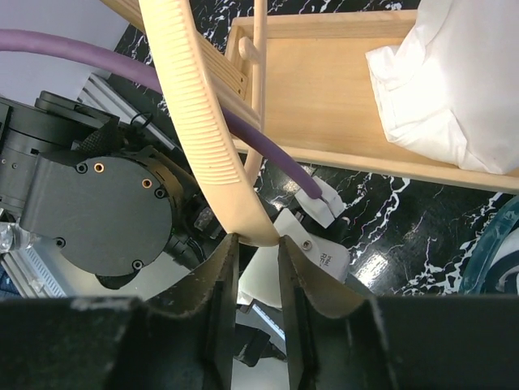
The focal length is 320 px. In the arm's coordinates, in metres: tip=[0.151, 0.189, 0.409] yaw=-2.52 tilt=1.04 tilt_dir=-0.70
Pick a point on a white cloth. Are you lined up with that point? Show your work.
White cloth: at (446, 87)
Spot straight below the gripper: (258, 239)
Offset right in the image ≈ 0.134 m
Offset up in the image ≈ 0.211 m
Image right, in the arm's axes = (cos(yaw), sin(yaw)) = (cos(-2.52), sin(-2.52)) = (-0.813, -0.582)
Image up, in the arm's axes = (-sin(yaw), cos(yaw)) = (0.582, -0.813)
Move = offset right × image right + offset up × image up = 0.134 × (-0.813, -0.582) + 0.211 × (0.582, -0.813) = (0.014, -0.250) m
New position = tip + move = (0.151, 0.189) + (0.014, -0.250) = (0.165, -0.061) m
Distance to move = √(0.014² + (-0.250)²) = 0.250 m
Lined up (within 0.02 m)? 0.250 ≥ 0.02, so no
